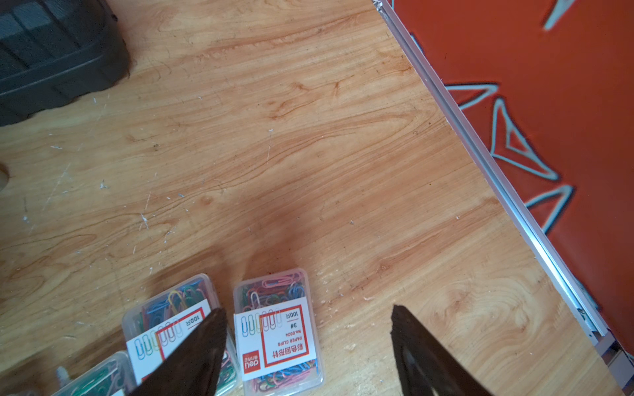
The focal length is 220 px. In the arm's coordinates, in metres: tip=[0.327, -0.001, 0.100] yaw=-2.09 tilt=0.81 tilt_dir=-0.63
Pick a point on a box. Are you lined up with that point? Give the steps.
Box: pixel (274, 318)
Spot straight below the gripper: (301, 304)
Error right in the picture ≈ -0.017 m
Error up in the picture ≈ -0.008 m
Picture right, in the arm's axes = (cos(yaw), sin(yaw)) = (cos(-2.09), sin(-2.09)) = (-0.496, -0.868)
Picture up, in the arm's axes = (-sin(yaw), cos(yaw)) = (0.868, -0.496)
Move = error right × picture right + error up × picture up = -0.017 × (-0.496, -0.868) + (-0.008) × (0.868, -0.496) = (0.001, 0.019) m
Goal = tip + move = (0.327, -0.001) + (0.001, 0.019) = (0.328, 0.018) m
Distance to move = √(0.001² + 0.019²) = 0.019 m
Lined up (within 0.02 m)? 0.019 < 0.02, so yes
